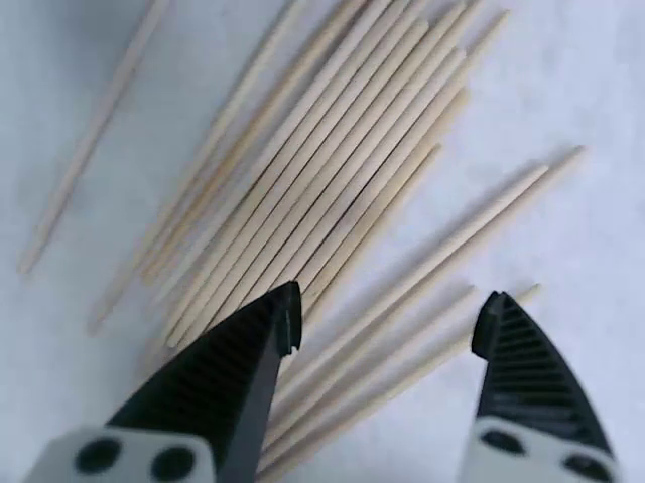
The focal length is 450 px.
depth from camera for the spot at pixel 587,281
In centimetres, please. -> 17.4 centimetres.
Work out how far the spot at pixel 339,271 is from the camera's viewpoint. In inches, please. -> 7.4 inches.
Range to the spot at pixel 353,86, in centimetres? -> 17.2 centimetres.
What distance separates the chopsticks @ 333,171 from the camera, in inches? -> 7.1 inches.
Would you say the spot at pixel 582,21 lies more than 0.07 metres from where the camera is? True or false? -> True.
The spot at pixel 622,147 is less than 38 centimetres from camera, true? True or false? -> True.
